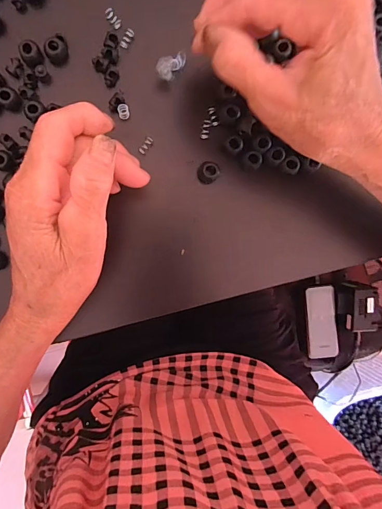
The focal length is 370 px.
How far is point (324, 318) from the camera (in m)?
0.656
